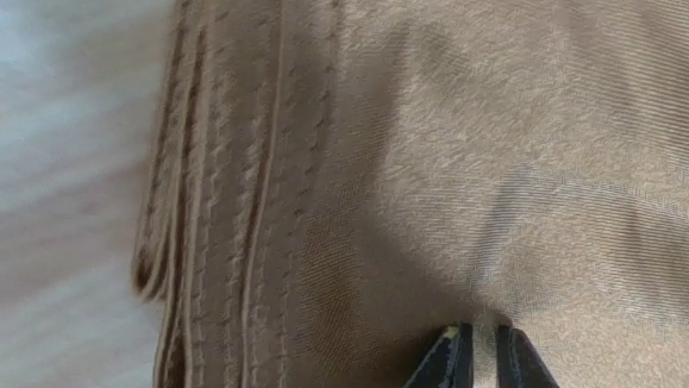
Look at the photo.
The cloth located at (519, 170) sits 13cm from the camera.
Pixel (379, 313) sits 14cm from the camera.
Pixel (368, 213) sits 13cm from the camera.
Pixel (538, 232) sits 14cm from the camera.
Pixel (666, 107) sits 13cm from the camera.
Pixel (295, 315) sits 13cm from the camera.
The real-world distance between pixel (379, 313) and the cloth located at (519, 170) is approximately 4cm.
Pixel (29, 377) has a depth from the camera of 14cm.
